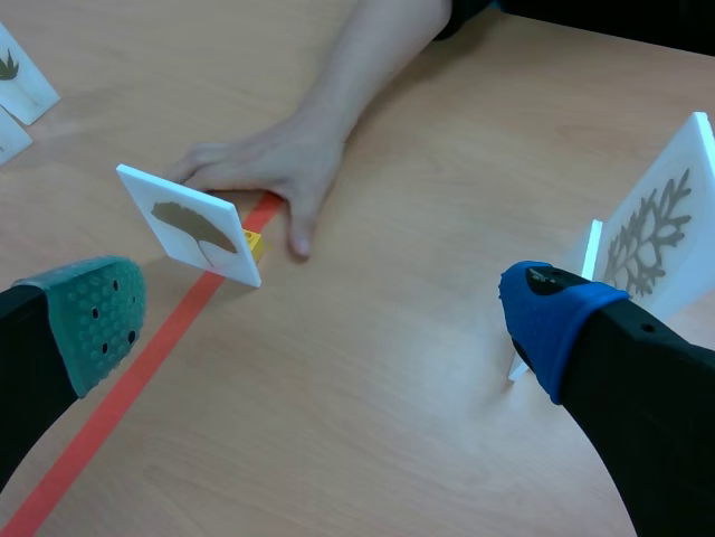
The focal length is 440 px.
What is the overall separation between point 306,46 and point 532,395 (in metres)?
0.461

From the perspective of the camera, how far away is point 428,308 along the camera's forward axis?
0.348m

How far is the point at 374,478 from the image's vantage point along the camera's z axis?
0.286 m

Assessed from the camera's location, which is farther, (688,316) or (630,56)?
(630,56)

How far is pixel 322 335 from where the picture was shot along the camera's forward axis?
1.110ft

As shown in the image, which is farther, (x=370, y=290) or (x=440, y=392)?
(x=370, y=290)

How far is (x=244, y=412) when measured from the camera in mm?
309

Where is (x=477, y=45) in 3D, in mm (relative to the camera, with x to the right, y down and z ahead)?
(136, -265, 521)

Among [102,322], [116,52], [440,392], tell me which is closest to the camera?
[102,322]

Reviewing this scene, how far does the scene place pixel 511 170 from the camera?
0.419m

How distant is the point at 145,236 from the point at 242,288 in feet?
0.359

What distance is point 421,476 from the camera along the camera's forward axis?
28.6 centimetres

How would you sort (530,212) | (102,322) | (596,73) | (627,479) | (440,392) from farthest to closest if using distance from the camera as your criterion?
(596,73), (530,212), (440,392), (102,322), (627,479)

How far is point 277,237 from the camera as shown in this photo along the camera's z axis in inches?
15.15

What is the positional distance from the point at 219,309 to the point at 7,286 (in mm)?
191

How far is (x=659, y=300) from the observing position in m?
0.230

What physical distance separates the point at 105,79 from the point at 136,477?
17.62 inches

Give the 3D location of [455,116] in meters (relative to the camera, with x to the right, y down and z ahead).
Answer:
(0.095, -0.157, 0.458)

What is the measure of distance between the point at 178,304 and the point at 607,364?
0.338 m

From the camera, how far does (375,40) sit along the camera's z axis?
15.42 inches

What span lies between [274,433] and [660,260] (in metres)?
0.263

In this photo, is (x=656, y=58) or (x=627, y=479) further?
(x=656, y=58)

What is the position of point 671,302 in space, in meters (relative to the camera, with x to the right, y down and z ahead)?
(0.158, 0.019, 0.221)
